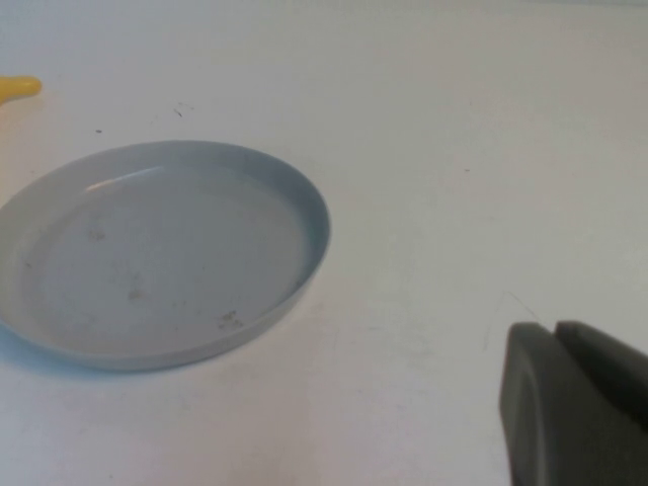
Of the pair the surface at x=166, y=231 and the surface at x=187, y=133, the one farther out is the surface at x=187, y=133.
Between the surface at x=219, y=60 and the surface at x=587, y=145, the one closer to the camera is the surface at x=587, y=145.
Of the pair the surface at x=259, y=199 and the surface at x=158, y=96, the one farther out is the surface at x=158, y=96.
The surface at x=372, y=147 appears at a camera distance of 459 millimetres.
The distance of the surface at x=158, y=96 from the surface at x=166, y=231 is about 180 millimetres.
